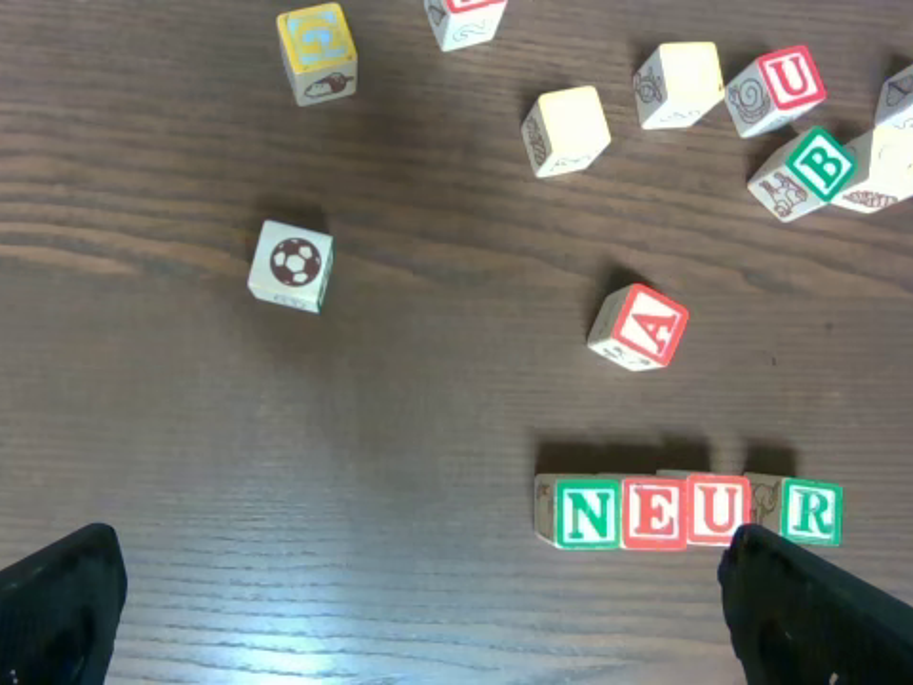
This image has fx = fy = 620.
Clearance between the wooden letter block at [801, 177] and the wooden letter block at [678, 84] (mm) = 38 mm
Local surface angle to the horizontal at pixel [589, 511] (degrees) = 1 degree
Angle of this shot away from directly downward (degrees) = 13 degrees
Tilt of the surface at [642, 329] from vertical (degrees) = 88 degrees
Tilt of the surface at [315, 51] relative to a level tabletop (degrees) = 4 degrees
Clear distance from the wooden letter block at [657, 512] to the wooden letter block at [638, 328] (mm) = 48 mm
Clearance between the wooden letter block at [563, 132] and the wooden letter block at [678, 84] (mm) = 35 mm
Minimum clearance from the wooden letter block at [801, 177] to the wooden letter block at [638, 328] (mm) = 89 mm
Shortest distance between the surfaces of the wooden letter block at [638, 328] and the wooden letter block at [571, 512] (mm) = 51 mm
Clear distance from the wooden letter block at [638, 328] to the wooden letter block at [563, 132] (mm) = 63 mm
